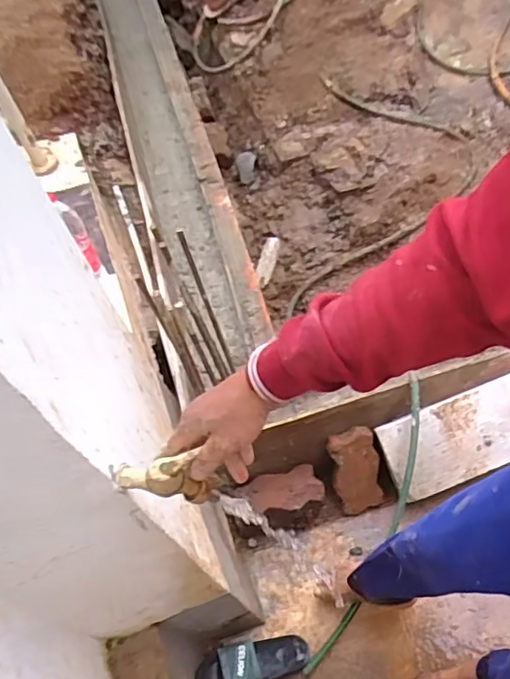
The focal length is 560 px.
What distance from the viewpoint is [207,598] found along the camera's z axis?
98.6 centimetres

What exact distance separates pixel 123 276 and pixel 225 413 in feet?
4.377

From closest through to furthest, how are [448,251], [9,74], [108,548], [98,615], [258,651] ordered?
[448,251], [108,548], [98,615], [258,651], [9,74]

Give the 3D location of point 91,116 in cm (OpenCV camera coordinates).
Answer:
(-48.7, -66.4, 216.4)

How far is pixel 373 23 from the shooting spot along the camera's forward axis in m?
2.457

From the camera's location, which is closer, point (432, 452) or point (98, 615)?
point (98, 615)

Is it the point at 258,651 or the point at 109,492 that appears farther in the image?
the point at 258,651

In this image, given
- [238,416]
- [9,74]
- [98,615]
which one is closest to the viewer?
[238,416]

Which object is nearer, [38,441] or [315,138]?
[38,441]

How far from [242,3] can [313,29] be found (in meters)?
0.362

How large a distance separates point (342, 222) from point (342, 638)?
1392 millimetres

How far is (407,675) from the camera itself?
107.8 centimetres

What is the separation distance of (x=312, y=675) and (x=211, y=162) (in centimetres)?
153.1

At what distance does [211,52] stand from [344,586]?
2167mm

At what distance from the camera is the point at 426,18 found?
2458mm

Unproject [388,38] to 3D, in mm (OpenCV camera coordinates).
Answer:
(551, -1093, 2403)

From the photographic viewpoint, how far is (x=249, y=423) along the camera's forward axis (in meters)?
0.530

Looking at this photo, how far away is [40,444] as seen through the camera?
21.50 inches

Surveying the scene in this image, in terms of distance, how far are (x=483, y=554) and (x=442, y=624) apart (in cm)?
67.4

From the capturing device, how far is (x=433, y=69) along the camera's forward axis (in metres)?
2.276

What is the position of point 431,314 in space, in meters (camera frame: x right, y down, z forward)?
(0.134, -0.014, 0.414)

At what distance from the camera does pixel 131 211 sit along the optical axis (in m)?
2.121

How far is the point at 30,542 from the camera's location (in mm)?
671
